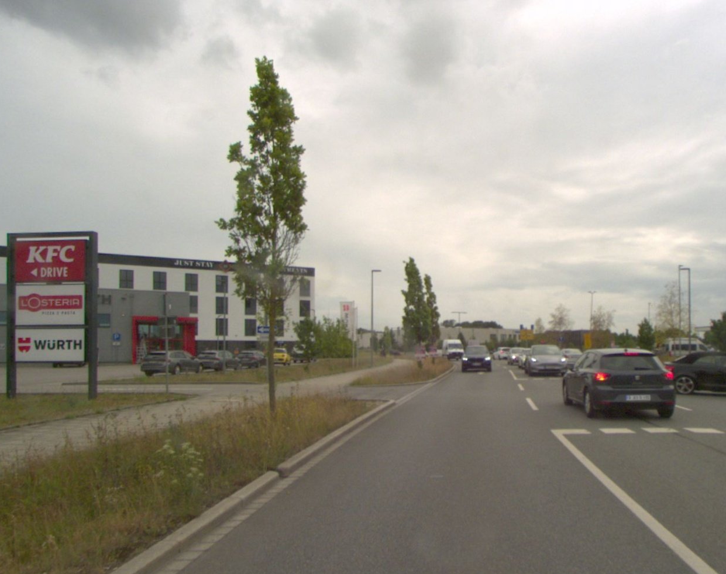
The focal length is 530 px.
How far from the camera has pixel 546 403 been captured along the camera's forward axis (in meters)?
14.1

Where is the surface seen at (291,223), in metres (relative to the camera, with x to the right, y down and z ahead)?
(-1.27, -1.16, 10.71)

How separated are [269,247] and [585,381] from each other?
6969 millimetres

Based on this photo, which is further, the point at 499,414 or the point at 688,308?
the point at 688,308

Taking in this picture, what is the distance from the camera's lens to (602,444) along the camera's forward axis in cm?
797

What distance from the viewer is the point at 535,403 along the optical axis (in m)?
14.1

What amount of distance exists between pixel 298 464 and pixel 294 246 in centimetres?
493

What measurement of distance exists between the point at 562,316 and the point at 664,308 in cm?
3324

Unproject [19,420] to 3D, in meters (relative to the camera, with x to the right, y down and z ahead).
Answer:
(-7.21, 2.93, 12.30)

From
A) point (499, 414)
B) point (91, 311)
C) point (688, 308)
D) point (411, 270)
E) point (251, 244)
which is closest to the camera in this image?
point (251, 244)

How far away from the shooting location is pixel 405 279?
31.1 meters

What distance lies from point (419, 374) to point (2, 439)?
17.2 metres

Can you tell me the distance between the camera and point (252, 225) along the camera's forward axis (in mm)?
11364

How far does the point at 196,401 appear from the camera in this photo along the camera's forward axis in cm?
1584

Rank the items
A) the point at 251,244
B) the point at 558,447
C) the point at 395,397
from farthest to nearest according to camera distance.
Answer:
the point at 395,397
the point at 251,244
the point at 558,447

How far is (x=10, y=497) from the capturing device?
5.94 metres

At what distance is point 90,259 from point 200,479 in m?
10.9

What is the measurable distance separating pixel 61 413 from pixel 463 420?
29.2ft

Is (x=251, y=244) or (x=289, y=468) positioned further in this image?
(x=251, y=244)

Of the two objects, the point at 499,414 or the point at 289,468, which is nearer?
the point at 289,468

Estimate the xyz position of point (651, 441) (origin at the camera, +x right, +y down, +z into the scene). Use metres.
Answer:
(4.76, 2.51, 7.93)

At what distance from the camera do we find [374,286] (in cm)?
4009

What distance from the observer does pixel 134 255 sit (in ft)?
265
